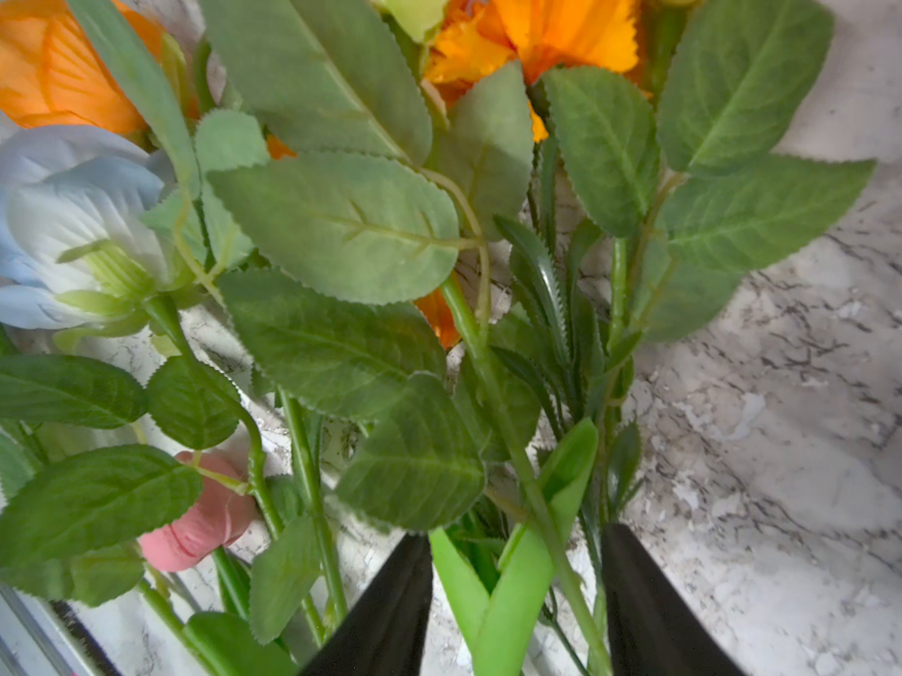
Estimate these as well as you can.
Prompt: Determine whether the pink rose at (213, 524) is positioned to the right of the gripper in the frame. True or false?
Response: false

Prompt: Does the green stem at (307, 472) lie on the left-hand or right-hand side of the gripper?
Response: left

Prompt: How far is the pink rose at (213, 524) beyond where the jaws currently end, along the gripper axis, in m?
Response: about 0.040 meters

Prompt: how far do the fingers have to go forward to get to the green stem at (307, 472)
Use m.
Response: about 0.035 meters

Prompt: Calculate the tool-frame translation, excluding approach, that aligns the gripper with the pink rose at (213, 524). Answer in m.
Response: 0.119 meters left, then 0.043 meters down

